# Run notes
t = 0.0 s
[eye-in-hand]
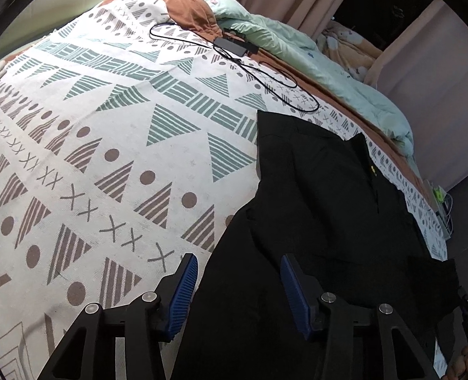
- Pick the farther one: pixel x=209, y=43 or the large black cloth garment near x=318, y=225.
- Pixel x=209, y=43.
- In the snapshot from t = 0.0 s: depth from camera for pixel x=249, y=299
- Roughly 133 mm.
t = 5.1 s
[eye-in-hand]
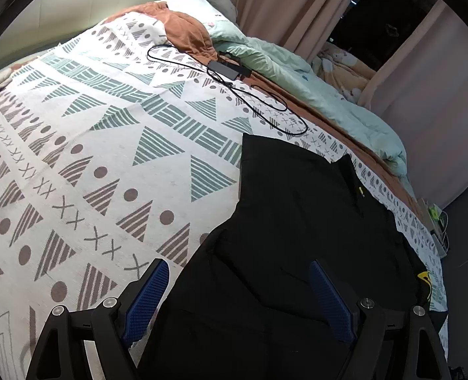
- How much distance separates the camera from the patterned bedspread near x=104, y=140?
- Roughly 209 mm.
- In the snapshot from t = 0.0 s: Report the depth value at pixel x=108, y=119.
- Roughly 189 mm.
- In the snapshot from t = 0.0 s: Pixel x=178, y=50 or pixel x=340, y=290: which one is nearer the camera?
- Pixel x=340, y=290.
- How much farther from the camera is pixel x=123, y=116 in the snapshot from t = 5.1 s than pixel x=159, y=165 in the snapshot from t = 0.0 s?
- 56 mm.
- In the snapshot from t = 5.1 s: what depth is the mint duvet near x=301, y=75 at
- Roughly 916 mm.
